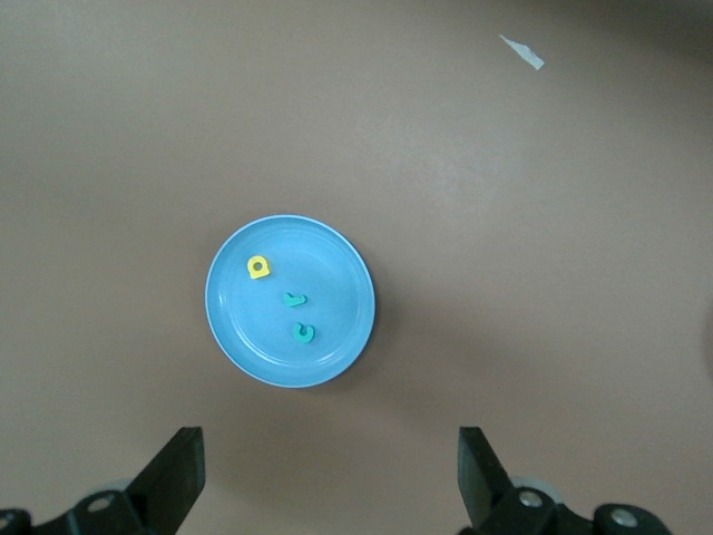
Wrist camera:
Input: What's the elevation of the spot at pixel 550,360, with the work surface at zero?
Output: 0.0 inches
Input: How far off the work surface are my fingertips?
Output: 13.3 inches
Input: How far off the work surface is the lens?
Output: 19.3 inches
